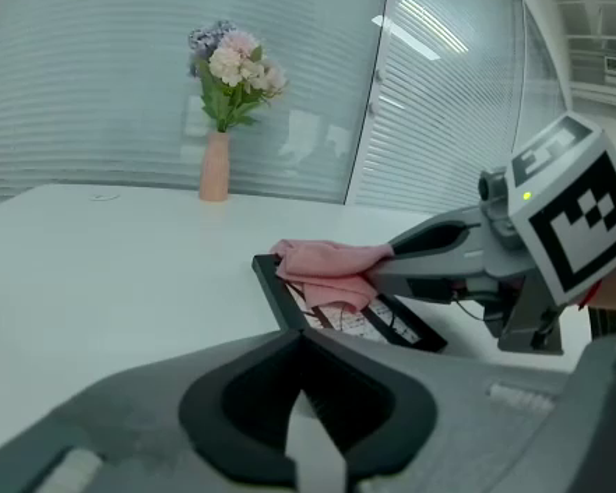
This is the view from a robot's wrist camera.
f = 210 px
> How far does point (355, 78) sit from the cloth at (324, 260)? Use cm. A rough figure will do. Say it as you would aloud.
Fifty-one centimetres.
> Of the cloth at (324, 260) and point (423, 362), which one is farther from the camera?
The cloth at (324, 260).
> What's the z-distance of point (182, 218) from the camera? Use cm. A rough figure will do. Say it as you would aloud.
Twenty-seven centimetres.
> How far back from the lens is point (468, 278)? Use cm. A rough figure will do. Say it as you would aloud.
Twelve centimetres.
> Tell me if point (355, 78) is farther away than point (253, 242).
Yes.
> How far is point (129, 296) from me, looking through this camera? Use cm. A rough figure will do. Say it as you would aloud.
Thirteen centimetres.
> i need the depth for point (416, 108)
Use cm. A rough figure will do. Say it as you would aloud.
Fifty-three centimetres.
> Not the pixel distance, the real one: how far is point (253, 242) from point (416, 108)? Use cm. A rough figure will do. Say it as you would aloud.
Sixty-four centimetres.
